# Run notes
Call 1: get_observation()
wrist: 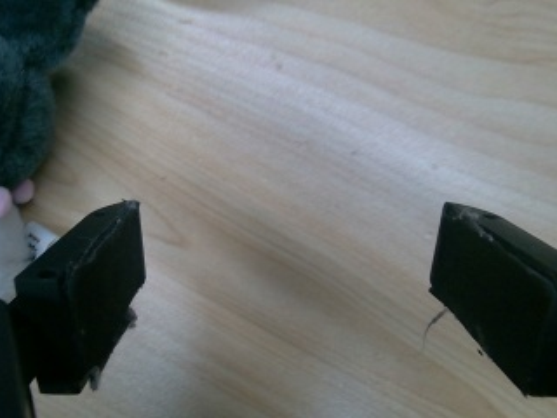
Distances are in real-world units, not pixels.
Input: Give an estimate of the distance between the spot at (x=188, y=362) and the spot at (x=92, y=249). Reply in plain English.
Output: Between the spot at (x=188, y=362) and the spot at (x=92, y=249), the distance is 8.7 centimetres.
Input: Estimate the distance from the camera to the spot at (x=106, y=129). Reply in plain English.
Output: The camera is separated from the spot at (x=106, y=129) by 14.6 centimetres.
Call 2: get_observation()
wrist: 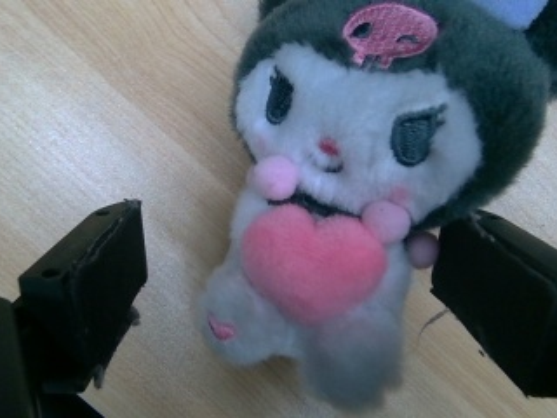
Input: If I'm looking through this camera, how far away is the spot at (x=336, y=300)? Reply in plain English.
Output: The spot at (x=336, y=300) appears at a camera distance of 8.6 centimetres.
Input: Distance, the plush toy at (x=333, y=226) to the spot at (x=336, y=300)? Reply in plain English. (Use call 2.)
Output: The direct distance between the plush toy at (x=333, y=226) and the spot at (x=336, y=300) works out to 1.7 centimetres.
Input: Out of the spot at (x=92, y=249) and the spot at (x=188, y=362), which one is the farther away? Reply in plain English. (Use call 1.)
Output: Comparing the spot at (x=188, y=362) and the spot at (x=92, y=249), the more distant object is the spot at (x=188, y=362).
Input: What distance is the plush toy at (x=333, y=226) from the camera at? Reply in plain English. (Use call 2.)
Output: The plush toy at (x=333, y=226) appears at a camera distance of 8.6 centimetres.
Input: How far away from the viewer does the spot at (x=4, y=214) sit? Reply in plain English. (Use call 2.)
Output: The distance between the lens and the spot at (x=4, y=214) is 12.7 centimetres.
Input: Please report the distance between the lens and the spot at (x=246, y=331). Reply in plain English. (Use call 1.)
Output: Seen from the camera, the spot at (x=246, y=331) lies at a depth of 14.4 centimetres.
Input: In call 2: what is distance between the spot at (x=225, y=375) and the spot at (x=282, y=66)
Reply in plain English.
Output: From the spot at (x=225, y=375) to the spot at (x=282, y=66) it is 10.7 centimetres.
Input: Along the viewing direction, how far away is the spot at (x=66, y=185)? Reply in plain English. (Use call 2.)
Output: The spot at (x=66, y=185) sits 12.7 centimetres from the camera.
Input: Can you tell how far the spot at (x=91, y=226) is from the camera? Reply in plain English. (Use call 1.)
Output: The spot at (x=91, y=226) is at a depth of 7.9 centimetres.
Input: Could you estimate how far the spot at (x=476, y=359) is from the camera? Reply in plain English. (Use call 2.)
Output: Looking through the camera, the spot at (x=476, y=359) is about 13.6 centimetres away.
